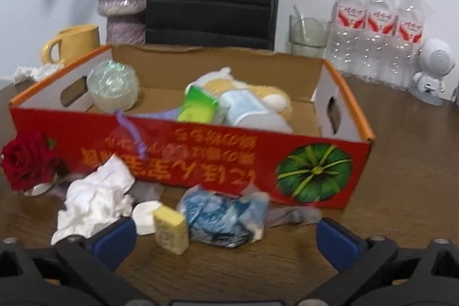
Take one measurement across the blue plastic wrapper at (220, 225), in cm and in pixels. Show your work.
True span ≈ 3.7 cm
Opposite edges: (219, 246), (223, 196)
Span in pixels = sqrt((223 - 219)^2 + (246 - 196)^2) = 50 px
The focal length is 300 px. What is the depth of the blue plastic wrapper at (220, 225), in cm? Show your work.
Depth = focal length * true span / span in pixels = 300 * 3.7 / 50 = 22.2 cm
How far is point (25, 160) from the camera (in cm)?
21.2
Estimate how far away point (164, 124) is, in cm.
21.3
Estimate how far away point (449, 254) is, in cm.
7.0
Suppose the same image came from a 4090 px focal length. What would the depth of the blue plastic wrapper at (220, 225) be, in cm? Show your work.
Depth = focal length * true span / span in pixels = 4090 * 3.7 / 50 = 302.7 cm
